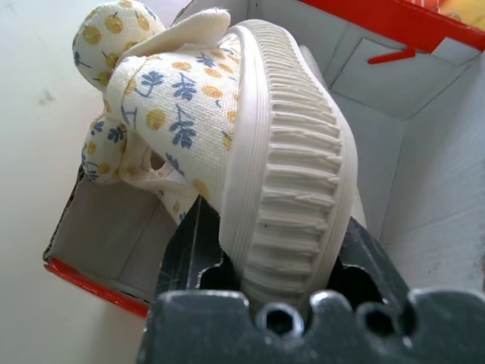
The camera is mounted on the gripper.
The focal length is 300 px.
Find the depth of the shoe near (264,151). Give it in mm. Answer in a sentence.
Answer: From the lens, the shoe near (264,151) is about 59 millimeters away.
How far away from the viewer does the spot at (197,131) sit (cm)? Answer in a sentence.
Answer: The distance between the lens and the spot at (197,131) is 6.9 centimeters.
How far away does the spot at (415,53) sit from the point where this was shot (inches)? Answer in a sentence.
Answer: The spot at (415,53) appears at a camera distance of 7.9 inches.
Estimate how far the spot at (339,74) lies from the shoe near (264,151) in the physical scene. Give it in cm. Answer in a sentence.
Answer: The 3D distance between the shoe near (264,151) and the spot at (339,74) comes to 21.1 centimeters.
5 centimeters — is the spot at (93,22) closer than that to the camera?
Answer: no
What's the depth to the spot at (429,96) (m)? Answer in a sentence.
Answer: The camera is separated from the spot at (429,96) by 0.223 meters.
